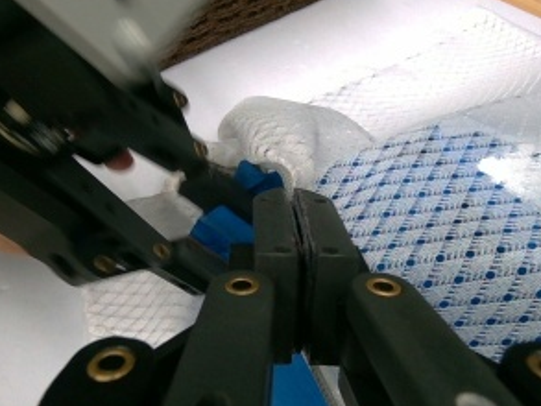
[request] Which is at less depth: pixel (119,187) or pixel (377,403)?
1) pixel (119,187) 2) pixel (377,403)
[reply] 2
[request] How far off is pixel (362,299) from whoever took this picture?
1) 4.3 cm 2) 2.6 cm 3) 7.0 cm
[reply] 3
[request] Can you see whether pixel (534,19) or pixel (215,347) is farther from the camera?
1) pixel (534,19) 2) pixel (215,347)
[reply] 1
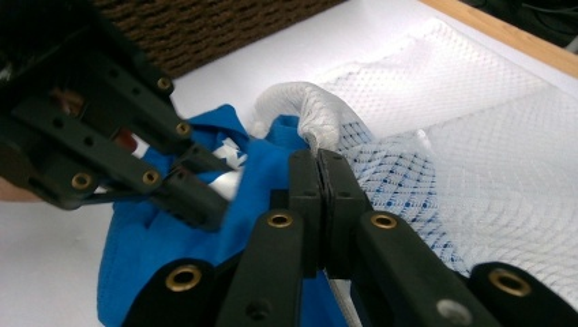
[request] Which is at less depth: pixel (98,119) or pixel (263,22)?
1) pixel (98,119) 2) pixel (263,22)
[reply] 1
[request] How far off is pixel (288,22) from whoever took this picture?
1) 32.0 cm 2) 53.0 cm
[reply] 1
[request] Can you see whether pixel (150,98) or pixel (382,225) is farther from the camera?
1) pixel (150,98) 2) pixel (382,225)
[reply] 1
